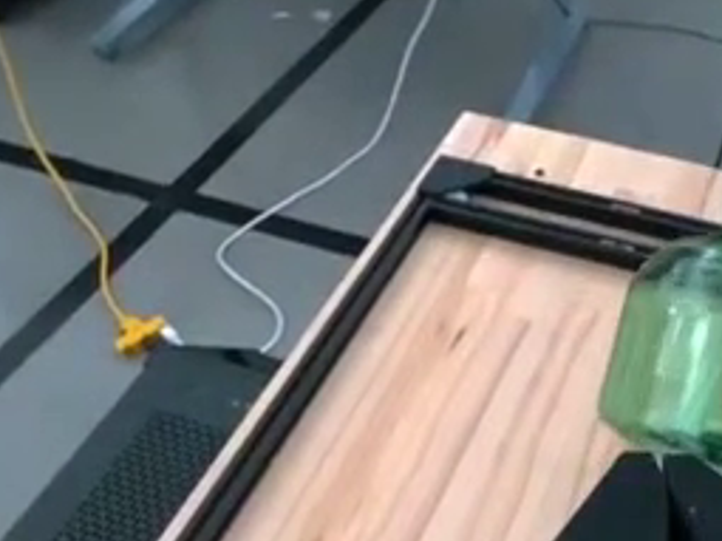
> Could you check which is nearer to the camera, the spot at pixel (494,409) or the spot at pixel (236,15)? Answer in a sentence.
Depth-wise, of the spot at pixel (494,409) and the spot at pixel (236,15), the nearer is the spot at pixel (494,409).
> Not the pixel distance, the real one: how far is the spot at pixel (581,253) from the spot at pixel (196,247)? Answer in a sentence.
The 3D distance between the spot at pixel (581,253) and the spot at pixel (196,247) comes to 5.0 ft.
> What's the distance from my viewpoint to the spot at pixel (259,259)? Answer in a sentence.
Relative to the camera, the spot at pixel (259,259) sits at a depth of 7.2 ft.
> Depth reading at the spot at pixel (420,293)? Answer in a sentence.
The distance from the camera to the spot at pixel (420,293) comes out to 2.7 ft.
> Which of the spot at pixel (581,253) and the spot at pixel (196,247) is the camera farther from? Answer in a sentence.
Of the pair the spot at pixel (581,253) and the spot at pixel (196,247), the one farther out is the spot at pixel (196,247).
> Distance, the spot at pixel (494,409) to the spot at pixel (420,293)? Answer in a sentence.
The actual distance between the spot at pixel (494,409) and the spot at pixel (420,293) is close to 0.5 ft.
